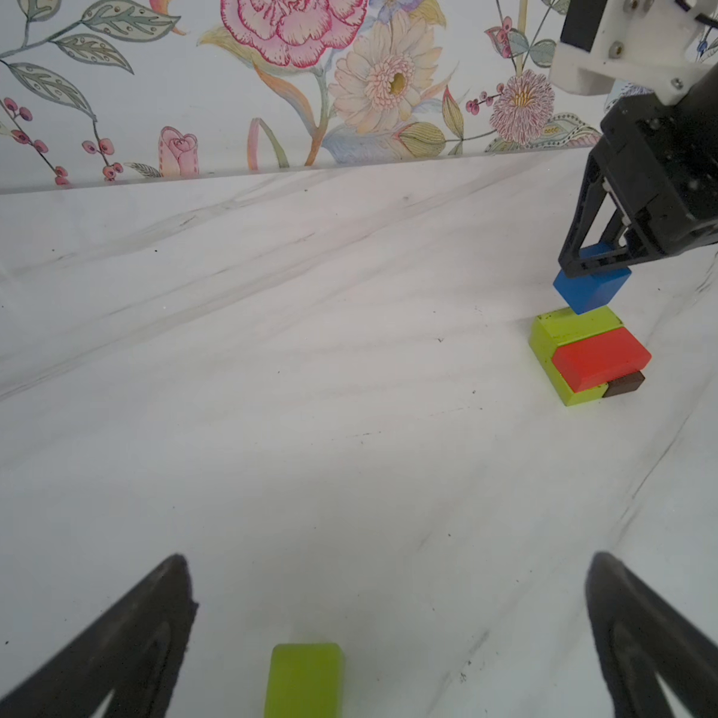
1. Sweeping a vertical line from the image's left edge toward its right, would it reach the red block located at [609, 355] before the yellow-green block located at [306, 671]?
No.
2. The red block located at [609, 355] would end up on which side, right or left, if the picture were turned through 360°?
Right.
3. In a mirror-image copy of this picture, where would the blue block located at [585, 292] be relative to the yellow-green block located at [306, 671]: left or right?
Left.
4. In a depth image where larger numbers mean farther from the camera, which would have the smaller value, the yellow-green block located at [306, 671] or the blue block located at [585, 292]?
The yellow-green block.
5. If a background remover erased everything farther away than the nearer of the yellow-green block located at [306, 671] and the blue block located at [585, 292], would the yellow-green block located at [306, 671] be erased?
No.
